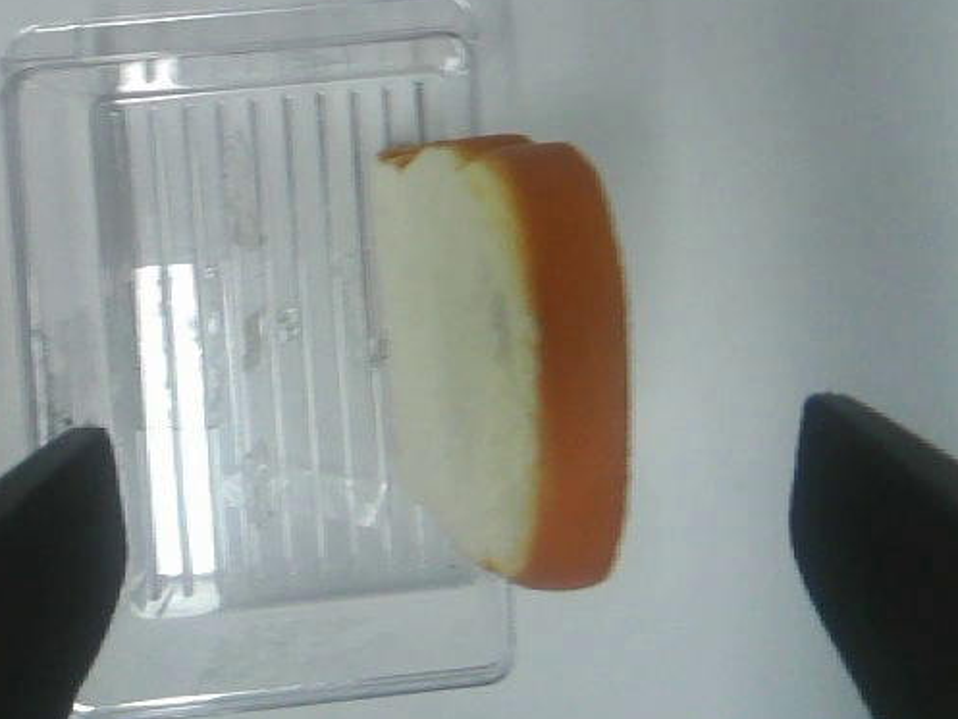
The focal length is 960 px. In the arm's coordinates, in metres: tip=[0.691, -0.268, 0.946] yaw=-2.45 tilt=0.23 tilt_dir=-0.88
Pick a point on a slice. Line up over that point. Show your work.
Slice: pixel (498, 255)
Spot straight below the gripper: (428, 288)
Error right in the image ≈ 0.013 m
Error up in the image ≈ 0.016 m
Image right, in the arm's axes = (cos(yaw), sin(yaw)) = (cos(-2.45), sin(-2.45)) = (-0.770, -0.638)
Image up, in the arm's axes = (-sin(yaw), cos(yaw)) = (0.638, -0.770)
Move = error right * image right + error up * image up = 0.013 * (-0.770, -0.638) + 0.016 * (0.638, -0.770) = (0.000, -0.021) m
New position = tip + move = (0.691, -0.268) + (0.000, -0.021) = (0.691, -0.289) m
Distance to move = sqrt(0.000^2 + (-0.021)^2) = 0.021 m
Lined up already (within 0.02 m)? 0.021 >= 0.02, so no
